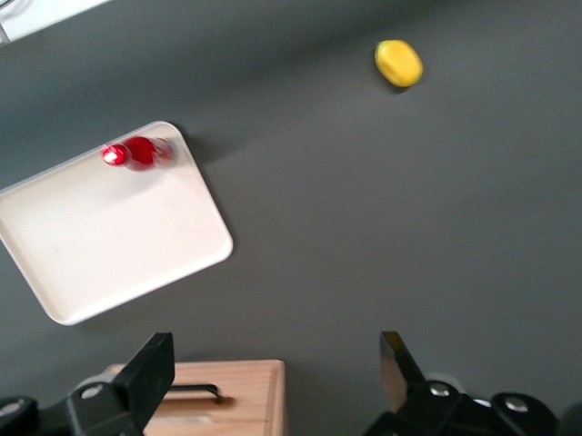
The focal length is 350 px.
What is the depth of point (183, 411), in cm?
55.0
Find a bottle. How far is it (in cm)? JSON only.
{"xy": [138, 153], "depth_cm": 47.8}
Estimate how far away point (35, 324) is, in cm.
65.2
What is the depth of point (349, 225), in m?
0.643
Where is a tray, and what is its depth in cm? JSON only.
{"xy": [95, 233], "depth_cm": 62.3}
